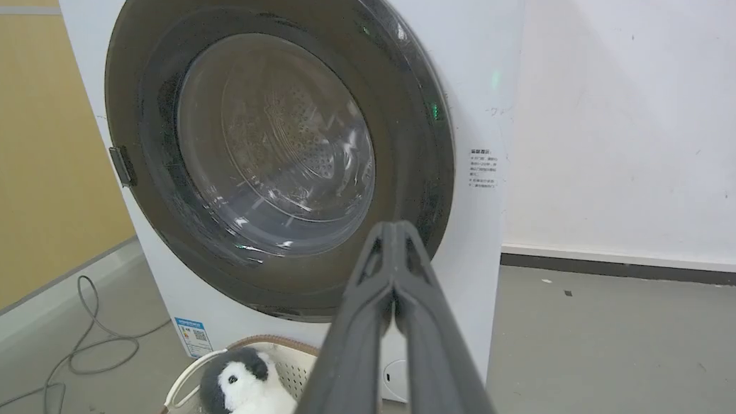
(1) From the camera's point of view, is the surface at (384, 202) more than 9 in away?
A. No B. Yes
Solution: B. Yes
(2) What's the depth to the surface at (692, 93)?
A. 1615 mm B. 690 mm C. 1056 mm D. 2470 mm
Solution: B. 690 mm
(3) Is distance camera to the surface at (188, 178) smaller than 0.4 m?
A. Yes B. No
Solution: B. No
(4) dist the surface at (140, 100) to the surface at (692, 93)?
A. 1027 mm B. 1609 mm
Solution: A. 1027 mm
